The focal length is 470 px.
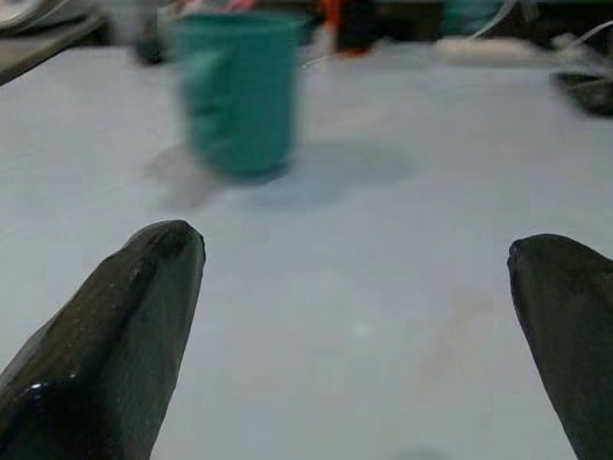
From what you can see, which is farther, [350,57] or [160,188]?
[350,57]

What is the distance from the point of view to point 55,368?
5.7cm

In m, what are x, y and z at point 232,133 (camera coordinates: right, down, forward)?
(-0.045, -0.058, 0.284)

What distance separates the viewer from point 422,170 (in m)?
0.33

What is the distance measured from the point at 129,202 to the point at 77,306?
0.777 ft

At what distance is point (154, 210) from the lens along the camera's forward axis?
279 mm

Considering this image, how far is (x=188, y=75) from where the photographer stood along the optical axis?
270 millimetres

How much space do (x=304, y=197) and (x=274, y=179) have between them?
0.03 m

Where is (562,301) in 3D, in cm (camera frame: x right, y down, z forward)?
(4.4, 1.2, 8.1)

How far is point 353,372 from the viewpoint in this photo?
0.576 ft

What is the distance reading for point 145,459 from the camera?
73 millimetres

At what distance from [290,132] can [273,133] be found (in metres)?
0.02

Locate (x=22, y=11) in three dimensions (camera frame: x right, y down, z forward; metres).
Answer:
(-0.447, -0.345, 0.733)

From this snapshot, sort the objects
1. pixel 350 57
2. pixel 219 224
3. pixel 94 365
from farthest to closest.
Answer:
pixel 350 57 → pixel 219 224 → pixel 94 365

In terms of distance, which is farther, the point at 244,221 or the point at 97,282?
the point at 244,221

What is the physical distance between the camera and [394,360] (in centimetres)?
17.9

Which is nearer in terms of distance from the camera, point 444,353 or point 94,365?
point 94,365

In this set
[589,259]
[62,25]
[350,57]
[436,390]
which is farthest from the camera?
[62,25]

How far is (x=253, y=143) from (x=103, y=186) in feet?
0.34

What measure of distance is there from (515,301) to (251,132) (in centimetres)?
21.6

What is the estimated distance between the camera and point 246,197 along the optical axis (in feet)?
0.96

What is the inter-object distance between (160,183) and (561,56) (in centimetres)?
58.9

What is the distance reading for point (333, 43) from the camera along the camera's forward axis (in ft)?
2.11
